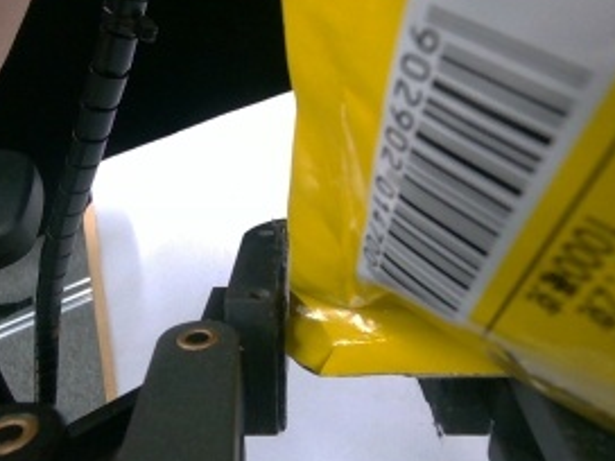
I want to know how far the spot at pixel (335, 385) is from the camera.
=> 20.2 centimeters.
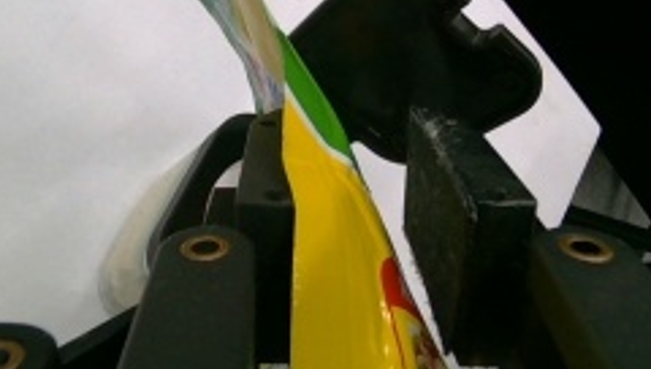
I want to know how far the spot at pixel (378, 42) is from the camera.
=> 19.0 centimeters.
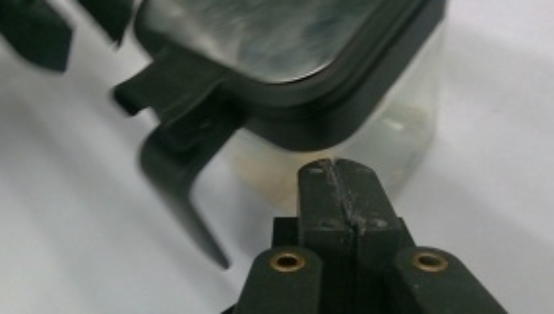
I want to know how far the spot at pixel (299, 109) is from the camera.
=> 9.4 centimeters.
